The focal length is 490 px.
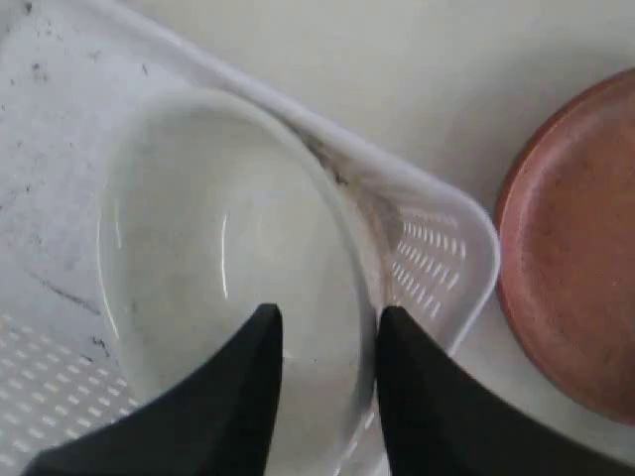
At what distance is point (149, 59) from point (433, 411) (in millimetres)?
186

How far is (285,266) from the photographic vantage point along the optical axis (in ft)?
0.590

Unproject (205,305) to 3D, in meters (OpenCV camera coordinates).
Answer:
(-0.039, 0.030, 0.172)

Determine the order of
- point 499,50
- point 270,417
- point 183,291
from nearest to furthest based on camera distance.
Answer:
point 270,417
point 183,291
point 499,50

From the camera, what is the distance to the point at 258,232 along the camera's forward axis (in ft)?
0.585

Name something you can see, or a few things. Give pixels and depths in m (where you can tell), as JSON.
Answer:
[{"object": "bowl", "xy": [207, 227], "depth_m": 0.173}, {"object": "basket", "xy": [437, 248]}]

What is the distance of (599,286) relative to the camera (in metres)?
0.201

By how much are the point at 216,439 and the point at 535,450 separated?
3.9 cm

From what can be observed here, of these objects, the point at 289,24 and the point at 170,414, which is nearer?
the point at 170,414

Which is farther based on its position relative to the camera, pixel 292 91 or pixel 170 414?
pixel 292 91

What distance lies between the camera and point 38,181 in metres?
0.213

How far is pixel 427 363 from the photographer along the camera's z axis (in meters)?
0.088

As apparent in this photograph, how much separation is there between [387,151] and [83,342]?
15.8 centimetres

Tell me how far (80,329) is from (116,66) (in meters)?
0.116

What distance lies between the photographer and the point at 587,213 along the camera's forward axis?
197 millimetres

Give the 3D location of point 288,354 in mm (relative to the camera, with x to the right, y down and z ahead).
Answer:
(-10, 46, 168)

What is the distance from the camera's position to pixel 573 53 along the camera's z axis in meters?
0.197

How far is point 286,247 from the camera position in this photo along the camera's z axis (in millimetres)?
179
